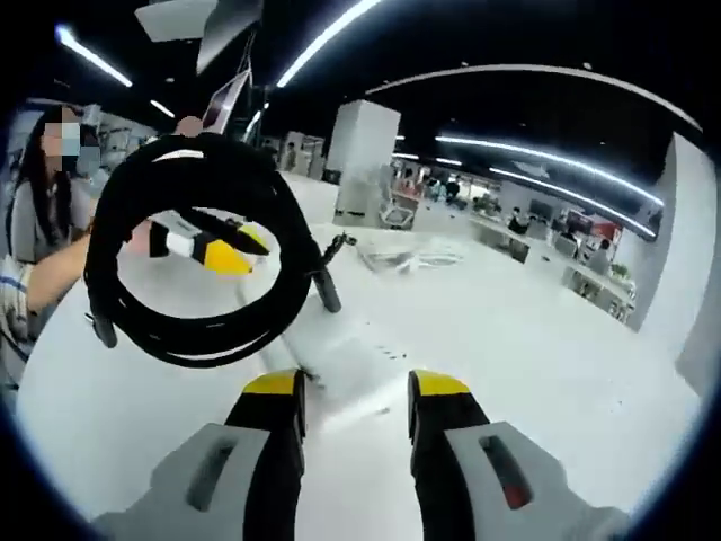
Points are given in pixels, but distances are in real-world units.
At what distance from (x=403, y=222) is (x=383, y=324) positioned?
113.77 inches

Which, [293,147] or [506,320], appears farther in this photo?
[293,147]

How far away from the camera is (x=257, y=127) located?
122.2 cm

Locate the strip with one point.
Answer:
(201,346)

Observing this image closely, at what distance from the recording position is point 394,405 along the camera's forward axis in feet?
0.51

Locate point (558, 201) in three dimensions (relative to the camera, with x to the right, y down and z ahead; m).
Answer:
(3.880, -1.350, 3.266)

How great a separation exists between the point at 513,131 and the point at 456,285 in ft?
14.56

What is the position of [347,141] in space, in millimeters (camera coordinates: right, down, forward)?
(-199, -2434, 4027)

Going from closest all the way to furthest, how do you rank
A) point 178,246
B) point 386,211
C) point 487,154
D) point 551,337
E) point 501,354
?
point 178,246 → point 501,354 → point 551,337 → point 386,211 → point 487,154

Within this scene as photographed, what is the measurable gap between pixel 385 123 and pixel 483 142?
78.99 inches

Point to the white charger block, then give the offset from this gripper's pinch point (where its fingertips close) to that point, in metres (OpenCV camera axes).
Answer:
(338, 366), offset (-0.027, 0.023, 0.055)

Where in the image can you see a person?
(37, 256)

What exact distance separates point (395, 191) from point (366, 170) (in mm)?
1142

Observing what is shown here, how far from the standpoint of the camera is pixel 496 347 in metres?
0.25

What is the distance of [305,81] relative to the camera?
3.40 m

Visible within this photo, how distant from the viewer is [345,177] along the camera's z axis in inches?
162.68

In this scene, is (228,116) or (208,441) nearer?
(208,441)

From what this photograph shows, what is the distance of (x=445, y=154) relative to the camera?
4.64 m

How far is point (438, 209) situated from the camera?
2.65 metres

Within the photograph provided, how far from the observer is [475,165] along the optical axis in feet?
14.72
